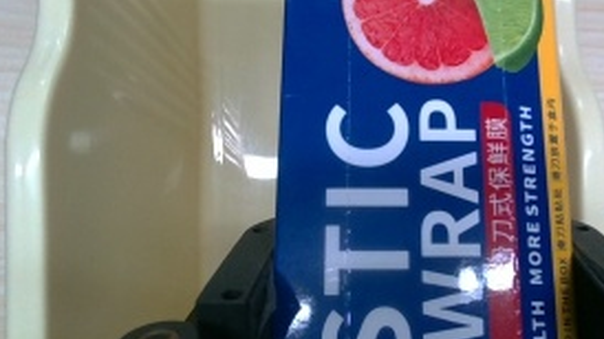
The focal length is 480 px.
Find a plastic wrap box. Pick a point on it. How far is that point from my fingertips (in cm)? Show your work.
Where the fingertips would meet: at (411, 252), depth ≈ 11.4 cm
Plastic wrap box: at (411, 230), depth ≈ 8.6 cm
Forward = object depth - fingertip depth = 8.6 - 11.4 = -2.8 cm
Right of the fingertips ≈ -0.2 cm
Down from the fingertips ≈ -0.6 cm
Total distance = sqrt(forward^2 + right^2 + down^2) = sqrt((-2.8)^2 + (-0.2)^2 + (-0.6)^2) = 2.9 cm
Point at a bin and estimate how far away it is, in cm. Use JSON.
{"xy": [124, 155], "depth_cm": 17.6}
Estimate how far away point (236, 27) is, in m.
0.281
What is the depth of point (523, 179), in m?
0.089
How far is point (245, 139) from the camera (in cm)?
28.2
